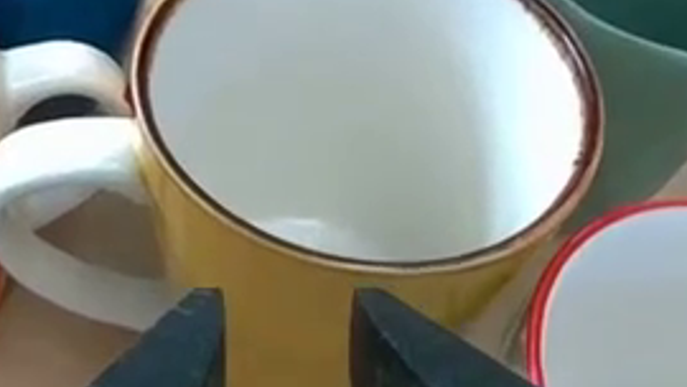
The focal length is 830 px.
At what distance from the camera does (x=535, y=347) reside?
0.16 meters

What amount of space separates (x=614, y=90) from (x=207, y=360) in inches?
7.12

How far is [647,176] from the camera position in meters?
0.27

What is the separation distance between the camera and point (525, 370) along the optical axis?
6.06 inches

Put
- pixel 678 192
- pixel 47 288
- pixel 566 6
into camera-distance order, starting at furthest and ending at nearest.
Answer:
1. pixel 678 192
2. pixel 566 6
3. pixel 47 288

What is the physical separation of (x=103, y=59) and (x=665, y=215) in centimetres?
13.2

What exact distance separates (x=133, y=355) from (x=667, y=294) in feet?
0.46

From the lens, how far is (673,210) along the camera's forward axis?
0.18 meters

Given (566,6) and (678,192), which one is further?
(678,192)

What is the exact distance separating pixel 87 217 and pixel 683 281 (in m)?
0.18

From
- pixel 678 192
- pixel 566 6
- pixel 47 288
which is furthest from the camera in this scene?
pixel 678 192

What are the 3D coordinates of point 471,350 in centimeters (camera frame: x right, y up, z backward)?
(1.3, -1.6, -8.8)

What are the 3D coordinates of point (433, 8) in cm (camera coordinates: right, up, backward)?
(2.0, 4.3, -19.8)

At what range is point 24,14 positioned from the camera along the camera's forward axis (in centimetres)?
22.6

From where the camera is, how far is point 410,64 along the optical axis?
205 mm

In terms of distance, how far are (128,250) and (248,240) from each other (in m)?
0.13

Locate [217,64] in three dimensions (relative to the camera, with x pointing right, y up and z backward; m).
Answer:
(-0.030, 0.030, -0.188)

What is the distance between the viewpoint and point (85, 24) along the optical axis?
0.24m

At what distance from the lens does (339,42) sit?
20.3 centimetres

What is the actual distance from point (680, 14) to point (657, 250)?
132mm

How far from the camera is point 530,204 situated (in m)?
0.18
